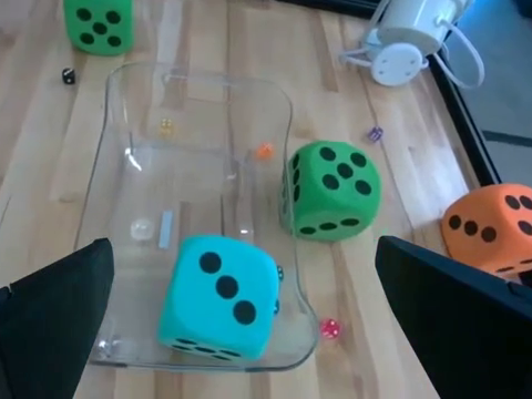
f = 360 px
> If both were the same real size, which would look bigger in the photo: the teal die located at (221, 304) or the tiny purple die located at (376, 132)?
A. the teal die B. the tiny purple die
A.
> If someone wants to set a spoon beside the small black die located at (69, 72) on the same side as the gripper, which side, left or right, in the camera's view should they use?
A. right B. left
A.
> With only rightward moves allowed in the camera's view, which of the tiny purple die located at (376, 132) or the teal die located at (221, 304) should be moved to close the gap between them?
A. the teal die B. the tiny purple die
A.
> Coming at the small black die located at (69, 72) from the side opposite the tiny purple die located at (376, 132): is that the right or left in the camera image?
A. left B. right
A.
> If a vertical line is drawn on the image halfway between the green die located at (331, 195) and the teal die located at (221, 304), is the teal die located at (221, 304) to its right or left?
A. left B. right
A.
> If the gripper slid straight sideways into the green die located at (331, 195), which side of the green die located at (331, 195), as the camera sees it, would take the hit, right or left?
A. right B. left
B.
